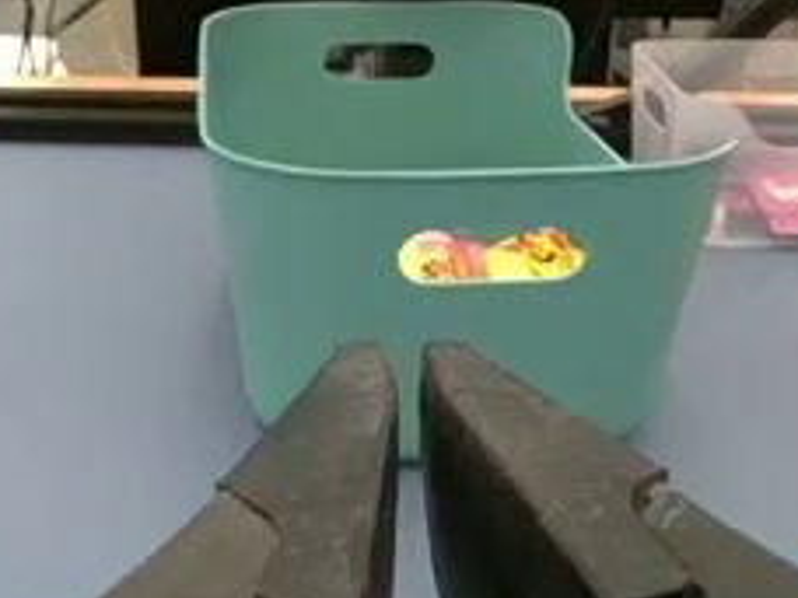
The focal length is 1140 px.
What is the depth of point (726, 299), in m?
0.538
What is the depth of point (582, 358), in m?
0.386
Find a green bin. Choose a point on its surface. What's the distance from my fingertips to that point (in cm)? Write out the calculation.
Where the fingertips would meet: at (404, 415), depth ≈ 11.0 cm
Green bin: at (435, 208), depth ≈ 35.3 cm
Forward = object depth − fingertip depth = 35.3 − 11.0 = 24.3 cm
Right of the fingertips ≈ 3.2 cm
Down from the fingertips ≈ -2.2 cm
Total distance = √(forward² + right² + down²) = √(24.3² + 3.2² + (-2.2)²) = 24.6 cm
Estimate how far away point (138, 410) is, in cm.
44.7
